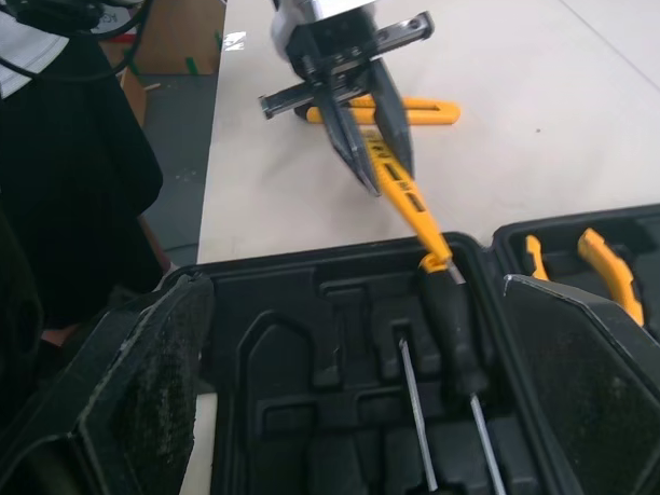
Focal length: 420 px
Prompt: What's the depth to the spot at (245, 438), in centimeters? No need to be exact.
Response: Roughly 20 centimeters

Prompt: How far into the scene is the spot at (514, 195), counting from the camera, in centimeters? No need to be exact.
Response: Roughly 30 centimeters

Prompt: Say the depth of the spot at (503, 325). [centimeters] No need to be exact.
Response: Roughly 21 centimeters

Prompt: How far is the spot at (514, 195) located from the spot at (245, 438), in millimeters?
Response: Roughly 233 millimeters

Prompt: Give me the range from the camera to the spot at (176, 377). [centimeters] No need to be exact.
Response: Roughly 7 centimeters

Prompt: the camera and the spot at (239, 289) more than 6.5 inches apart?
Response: Yes

